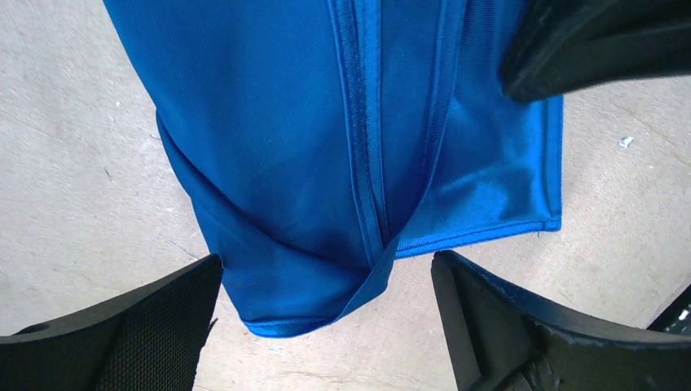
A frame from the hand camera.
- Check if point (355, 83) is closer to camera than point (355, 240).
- yep
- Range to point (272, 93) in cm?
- 12.6cm
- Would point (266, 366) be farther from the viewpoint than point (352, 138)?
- yep
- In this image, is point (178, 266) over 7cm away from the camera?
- yep
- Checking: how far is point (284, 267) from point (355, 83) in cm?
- 8.2cm
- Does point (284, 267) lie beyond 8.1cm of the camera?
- yep
